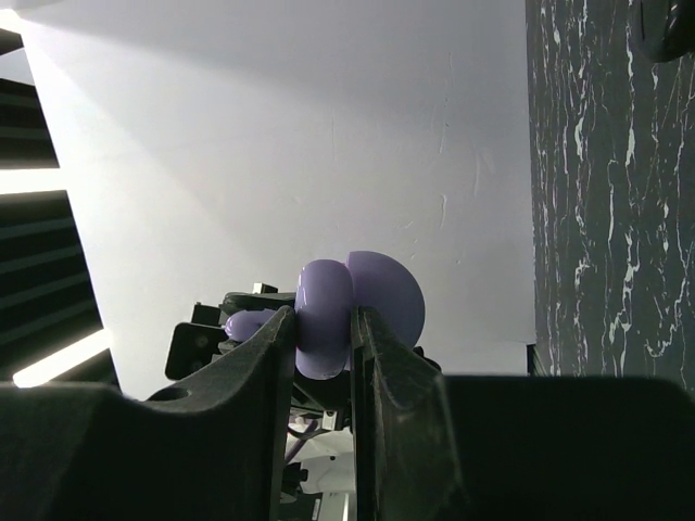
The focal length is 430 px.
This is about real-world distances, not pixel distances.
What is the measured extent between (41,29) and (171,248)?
48.9 cm

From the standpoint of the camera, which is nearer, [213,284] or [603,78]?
[603,78]

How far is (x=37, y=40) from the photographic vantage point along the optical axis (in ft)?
2.753

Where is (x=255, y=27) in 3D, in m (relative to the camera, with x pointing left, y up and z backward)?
(0.162, 0.415, -0.742)

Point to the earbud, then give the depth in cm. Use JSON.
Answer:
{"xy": [248, 322], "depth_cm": 17.5}

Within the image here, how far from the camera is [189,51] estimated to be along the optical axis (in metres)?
0.778

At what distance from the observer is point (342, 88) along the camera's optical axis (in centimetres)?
73.7

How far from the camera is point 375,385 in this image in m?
0.084

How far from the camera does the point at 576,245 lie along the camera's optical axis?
1.525ft

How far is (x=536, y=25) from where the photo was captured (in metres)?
0.567

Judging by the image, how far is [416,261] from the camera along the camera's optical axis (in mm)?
787

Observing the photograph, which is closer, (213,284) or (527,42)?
(527,42)

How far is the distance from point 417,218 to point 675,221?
519mm

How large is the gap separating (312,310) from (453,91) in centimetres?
66.0

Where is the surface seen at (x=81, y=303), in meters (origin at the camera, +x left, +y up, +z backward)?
(1.334, -0.195, -2.121)

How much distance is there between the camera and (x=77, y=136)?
87.5cm

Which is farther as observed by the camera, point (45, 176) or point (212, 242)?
point (45, 176)

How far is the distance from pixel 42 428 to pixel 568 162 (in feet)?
1.736
